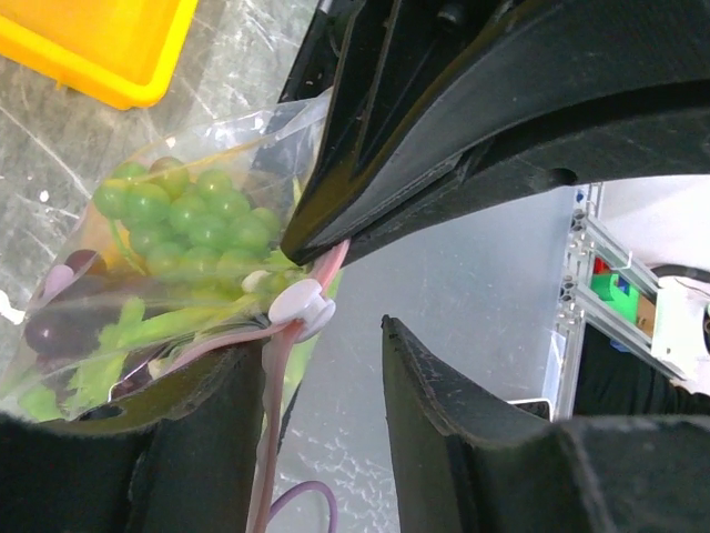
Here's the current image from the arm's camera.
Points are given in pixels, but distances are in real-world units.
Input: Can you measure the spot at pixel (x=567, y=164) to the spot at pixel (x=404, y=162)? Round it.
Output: The distance is about 0.04 m.
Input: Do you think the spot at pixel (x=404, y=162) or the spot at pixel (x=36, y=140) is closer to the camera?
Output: Pretty sure it's the spot at pixel (x=404, y=162).
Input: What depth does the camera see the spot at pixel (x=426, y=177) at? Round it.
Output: It's roughly 0.12 m from the lens.
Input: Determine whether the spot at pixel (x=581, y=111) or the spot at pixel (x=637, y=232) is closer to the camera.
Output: The spot at pixel (x=581, y=111) is the nearer one.
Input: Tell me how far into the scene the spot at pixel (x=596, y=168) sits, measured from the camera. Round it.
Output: The camera is 0.10 m from the spot at pixel (x=596, y=168).
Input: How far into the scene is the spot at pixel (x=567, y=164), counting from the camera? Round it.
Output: Maybe 0.10 m.
